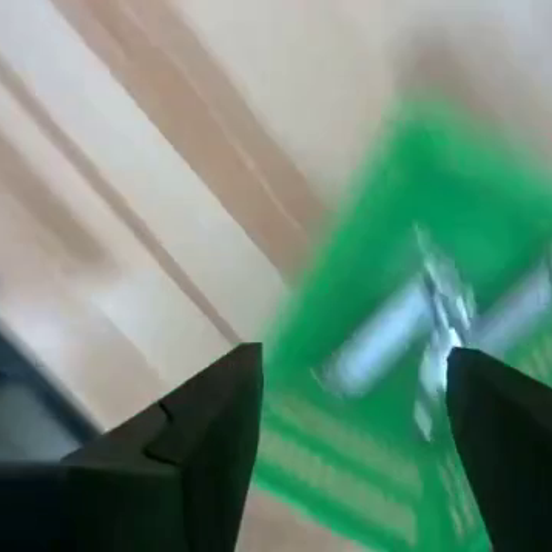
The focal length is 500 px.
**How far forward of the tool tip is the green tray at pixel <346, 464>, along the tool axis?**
4.0 in ahead.

